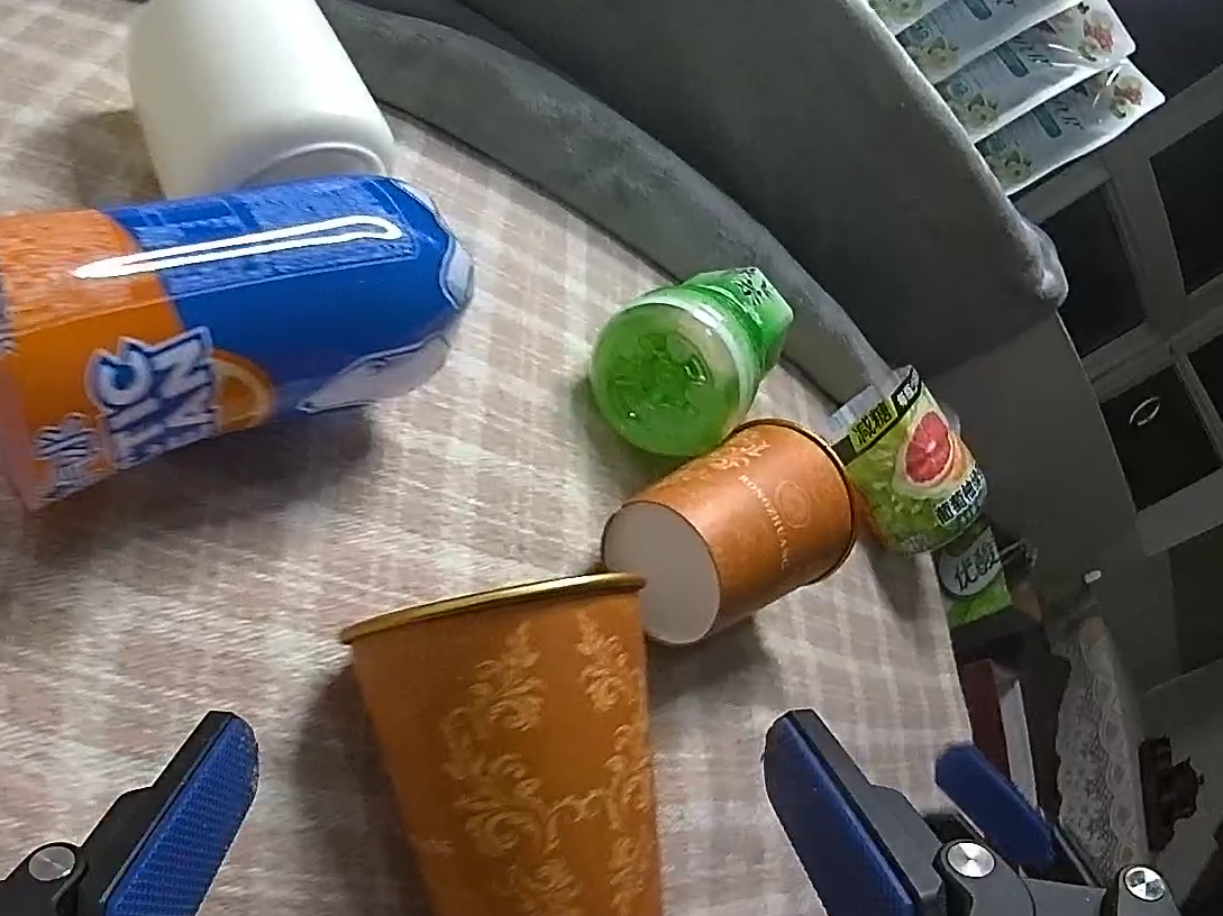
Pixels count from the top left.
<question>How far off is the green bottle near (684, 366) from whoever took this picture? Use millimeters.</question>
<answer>Around 245 millimeters</answer>
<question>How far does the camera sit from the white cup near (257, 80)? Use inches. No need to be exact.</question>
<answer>Around 6 inches</answer>
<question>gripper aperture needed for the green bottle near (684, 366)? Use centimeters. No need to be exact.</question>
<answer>Around 6 centimeters</answer>
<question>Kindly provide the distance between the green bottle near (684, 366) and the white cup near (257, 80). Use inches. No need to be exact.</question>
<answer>Around 7 inches</answer>
